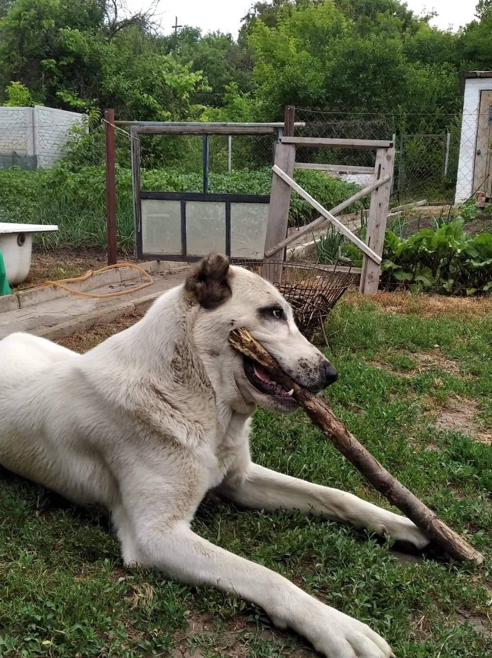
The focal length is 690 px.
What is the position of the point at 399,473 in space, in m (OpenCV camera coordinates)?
(0.77, 0.72, 3.43)

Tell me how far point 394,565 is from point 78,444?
1371 mm

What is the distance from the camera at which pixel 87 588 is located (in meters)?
2.41

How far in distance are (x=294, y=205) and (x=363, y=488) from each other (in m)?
11.0

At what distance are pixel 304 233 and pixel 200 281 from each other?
18.5 feet

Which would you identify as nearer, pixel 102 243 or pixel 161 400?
pixel 161 400

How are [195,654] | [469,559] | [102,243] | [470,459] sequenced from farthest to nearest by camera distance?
[102,243], [470,459], [469,559], [195,654]

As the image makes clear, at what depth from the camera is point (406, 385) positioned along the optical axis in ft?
15.9

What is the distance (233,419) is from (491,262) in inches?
242

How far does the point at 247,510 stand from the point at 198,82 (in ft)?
97.2

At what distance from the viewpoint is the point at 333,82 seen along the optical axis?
2240cm

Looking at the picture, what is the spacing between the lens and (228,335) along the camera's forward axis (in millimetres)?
2783

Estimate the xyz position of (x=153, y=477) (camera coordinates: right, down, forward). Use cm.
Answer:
(-35, 57, 261)

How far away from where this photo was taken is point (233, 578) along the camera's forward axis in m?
2.36

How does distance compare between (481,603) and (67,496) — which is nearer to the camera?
(481,603)

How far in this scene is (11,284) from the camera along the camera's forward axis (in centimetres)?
889

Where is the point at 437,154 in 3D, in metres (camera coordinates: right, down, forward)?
(5.16, -4.69, 18.90)

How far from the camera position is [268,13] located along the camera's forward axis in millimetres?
52110

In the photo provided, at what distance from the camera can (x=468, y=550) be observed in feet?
8.87

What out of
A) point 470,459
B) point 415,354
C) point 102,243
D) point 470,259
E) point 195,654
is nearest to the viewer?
point 195,654

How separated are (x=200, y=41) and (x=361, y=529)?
175ft

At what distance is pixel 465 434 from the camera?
13.3 feet

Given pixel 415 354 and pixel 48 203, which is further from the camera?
pixel 48 203
